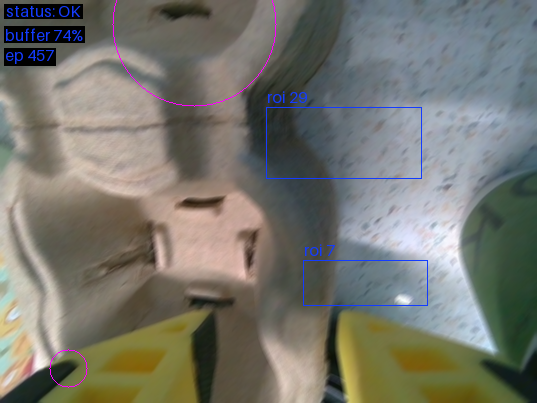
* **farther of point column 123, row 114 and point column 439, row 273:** Point column 439, row 273.
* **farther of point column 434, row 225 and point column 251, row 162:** Point column 434, row 225.
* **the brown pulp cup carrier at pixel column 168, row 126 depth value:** 3.2 inches.
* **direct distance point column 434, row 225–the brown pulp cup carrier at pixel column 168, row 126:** 5.5 inches.
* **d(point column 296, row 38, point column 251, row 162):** 1.2 inches.
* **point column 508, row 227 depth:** 4.3 inches.
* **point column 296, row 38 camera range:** 2.8 inches.
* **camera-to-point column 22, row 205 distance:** 4.0 inches.
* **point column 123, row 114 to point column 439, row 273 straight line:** 6.5 inches.
